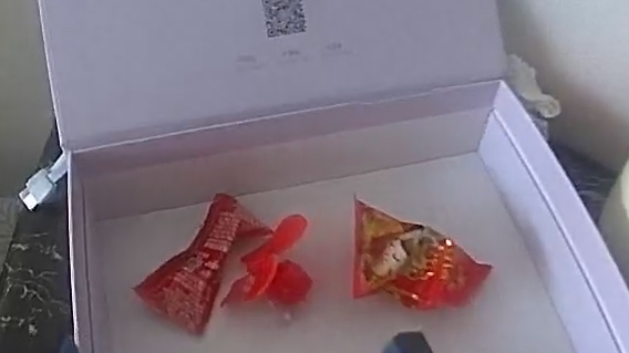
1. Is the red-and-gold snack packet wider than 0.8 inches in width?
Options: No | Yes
Yes
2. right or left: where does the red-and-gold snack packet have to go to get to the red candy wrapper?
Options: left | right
left
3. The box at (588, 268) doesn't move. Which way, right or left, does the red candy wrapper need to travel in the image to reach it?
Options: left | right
right
